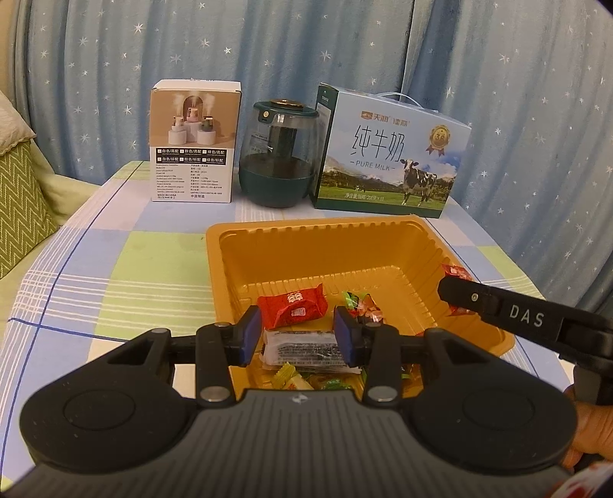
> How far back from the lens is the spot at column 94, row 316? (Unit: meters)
0.231
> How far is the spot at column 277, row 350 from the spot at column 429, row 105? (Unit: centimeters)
67.6
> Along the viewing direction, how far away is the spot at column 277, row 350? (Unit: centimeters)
22.4
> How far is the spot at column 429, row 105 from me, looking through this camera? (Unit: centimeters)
60.9
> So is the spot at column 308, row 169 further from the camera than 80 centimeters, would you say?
No.
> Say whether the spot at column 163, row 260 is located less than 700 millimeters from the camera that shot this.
Yes.
